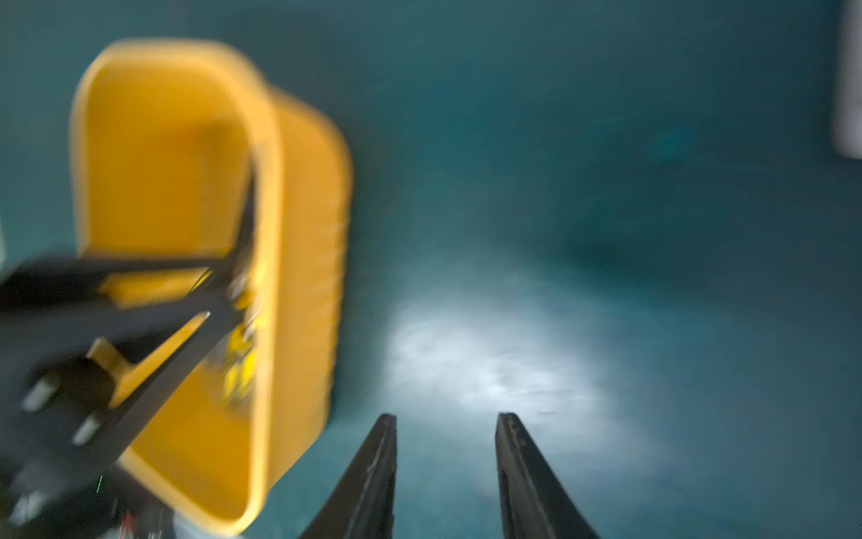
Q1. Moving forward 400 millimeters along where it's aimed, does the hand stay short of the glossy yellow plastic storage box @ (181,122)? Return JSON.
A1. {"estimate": false}

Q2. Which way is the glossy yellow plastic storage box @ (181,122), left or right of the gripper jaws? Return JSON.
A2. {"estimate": "left"}

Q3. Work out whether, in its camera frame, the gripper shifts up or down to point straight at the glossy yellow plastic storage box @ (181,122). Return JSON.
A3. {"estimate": "up"}

